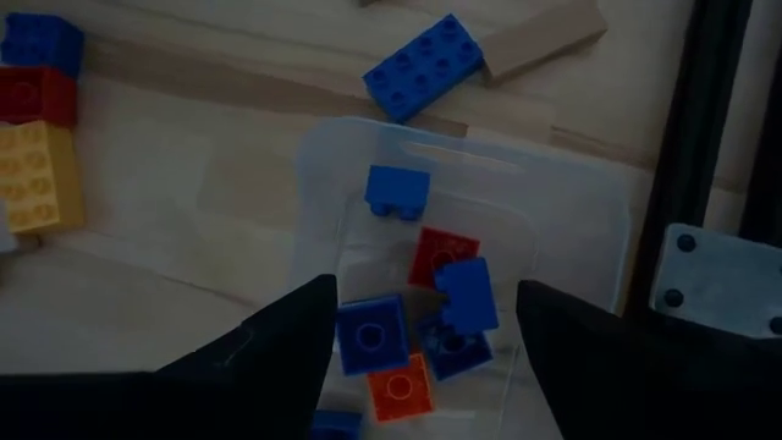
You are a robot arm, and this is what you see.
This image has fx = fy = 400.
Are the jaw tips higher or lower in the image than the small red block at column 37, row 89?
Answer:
Lower.
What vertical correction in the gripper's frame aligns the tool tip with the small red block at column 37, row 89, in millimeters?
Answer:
47 up
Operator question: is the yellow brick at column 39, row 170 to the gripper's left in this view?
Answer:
Yes.
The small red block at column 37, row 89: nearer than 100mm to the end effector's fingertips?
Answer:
No.
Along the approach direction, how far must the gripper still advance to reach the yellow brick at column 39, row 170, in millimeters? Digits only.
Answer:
133
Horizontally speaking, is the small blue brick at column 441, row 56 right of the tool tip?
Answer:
Yes.
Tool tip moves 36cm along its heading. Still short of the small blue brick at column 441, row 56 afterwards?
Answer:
No.
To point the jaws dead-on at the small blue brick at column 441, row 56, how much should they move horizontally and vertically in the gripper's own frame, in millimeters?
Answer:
16 to the right, 65 up
